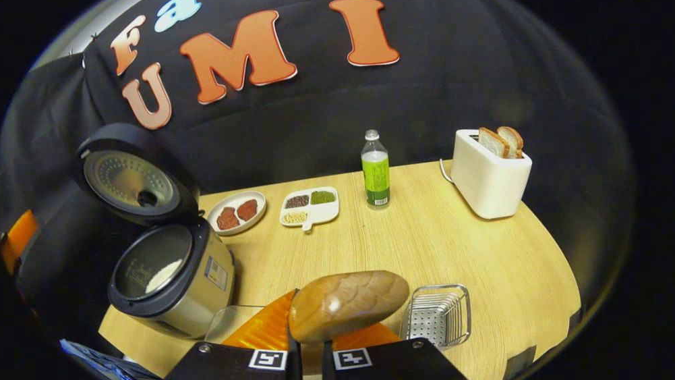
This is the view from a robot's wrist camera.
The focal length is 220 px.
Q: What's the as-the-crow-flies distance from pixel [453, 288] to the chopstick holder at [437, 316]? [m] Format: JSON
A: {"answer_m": 0.065}
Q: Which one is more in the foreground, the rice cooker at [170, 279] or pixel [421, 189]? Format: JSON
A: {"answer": "rice cooker at [170, 279]"}
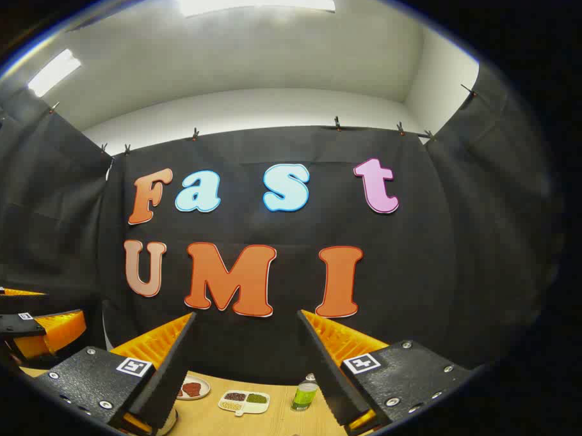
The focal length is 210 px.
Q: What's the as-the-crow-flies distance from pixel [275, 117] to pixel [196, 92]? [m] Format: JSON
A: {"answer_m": 1.174}
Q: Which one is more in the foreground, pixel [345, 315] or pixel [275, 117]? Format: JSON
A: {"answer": "pixel [345, 315]"}
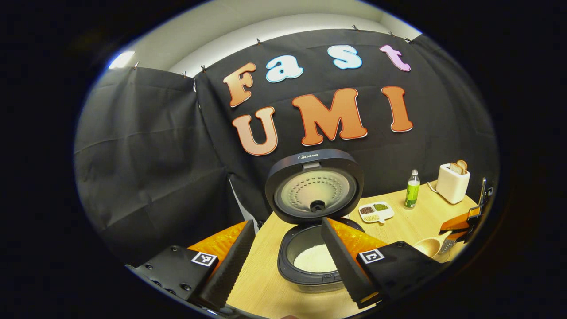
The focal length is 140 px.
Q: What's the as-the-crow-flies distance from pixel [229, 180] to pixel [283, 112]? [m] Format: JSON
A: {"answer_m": 0.708}
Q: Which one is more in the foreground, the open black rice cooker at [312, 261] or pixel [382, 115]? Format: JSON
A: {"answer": "open black rice cooker at [312, 261]"}
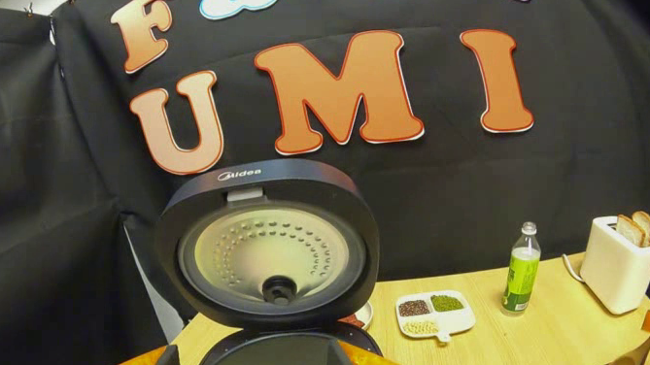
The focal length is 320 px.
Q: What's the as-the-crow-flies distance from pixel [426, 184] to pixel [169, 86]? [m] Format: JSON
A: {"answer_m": 0.742}
